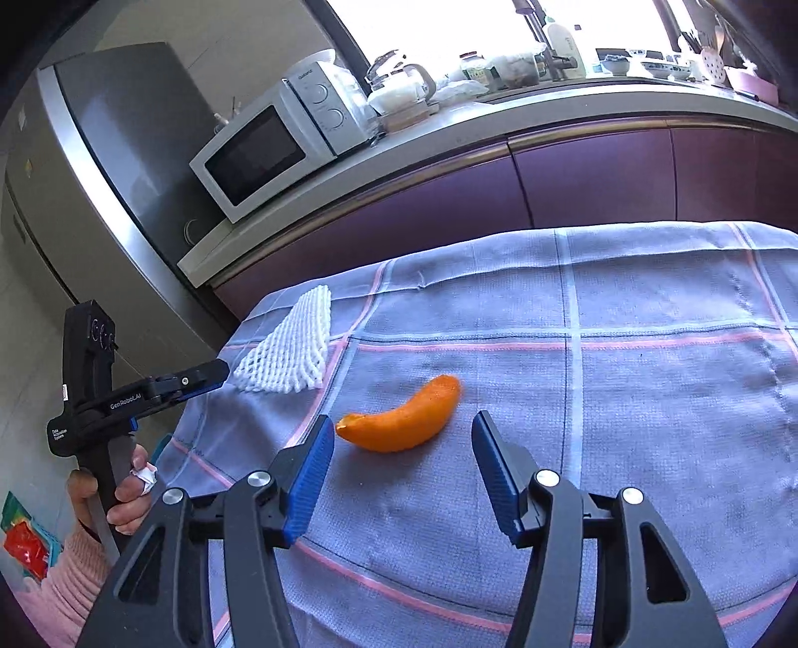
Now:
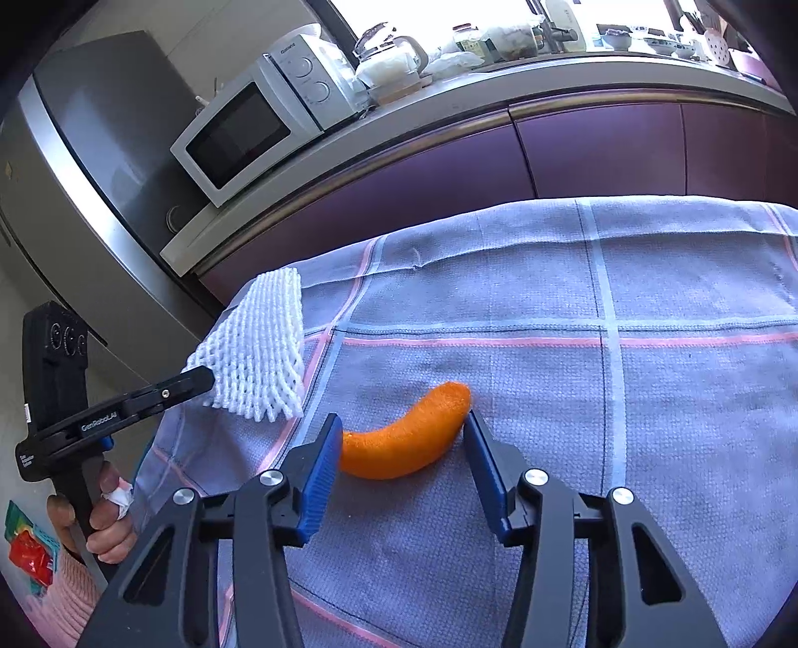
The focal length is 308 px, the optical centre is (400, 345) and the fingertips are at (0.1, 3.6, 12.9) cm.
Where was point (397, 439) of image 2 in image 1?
[402, 420]
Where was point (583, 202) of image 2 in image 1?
[561, 232]
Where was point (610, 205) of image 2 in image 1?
[583, 234]
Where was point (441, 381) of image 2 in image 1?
[437, 375]
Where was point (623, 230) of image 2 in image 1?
[592, 255]
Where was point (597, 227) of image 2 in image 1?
[570, 253]
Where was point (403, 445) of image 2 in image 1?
[407, 424]
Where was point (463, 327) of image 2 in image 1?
[456, 335]
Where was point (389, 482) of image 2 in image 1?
[395, 454]
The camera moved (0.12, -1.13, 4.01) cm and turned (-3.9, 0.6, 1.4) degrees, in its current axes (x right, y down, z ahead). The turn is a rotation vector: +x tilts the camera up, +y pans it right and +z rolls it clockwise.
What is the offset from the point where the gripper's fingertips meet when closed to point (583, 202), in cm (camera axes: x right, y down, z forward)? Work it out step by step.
In image 1: (561, 232)
Lens distortion: too large to triangulate
Estimated depth ≈ 15.9 cm
Right of the camera ≈ 12.0 cm
Down from the camera ≈ -9.4 cm
From the fingertips = (right, down, depth) - fingertips = (12.0, -9.4, 15.9) - (0.1, 3.6, 12.9) = (11.9, -13.0, 3.0) cm
Would closing now pinch that exact spot? no
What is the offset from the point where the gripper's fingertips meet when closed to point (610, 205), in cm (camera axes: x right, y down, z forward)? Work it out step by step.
In image 1: (583, 234)
Lens distortion: too large to triangulate
Estimated depth ≈ 14.8 cm
Right of the camera ≈ 13.5 cm
Down from the camera ≈ -9.0 cm
From the fingertips = (right, down, depth) - fingertips = (13.5, -9.0, 14.8) - (0.1, 3.6, 12.9) = (13.4, -12.6, 1.9) cm
Would closing now pinch that exact spot? no
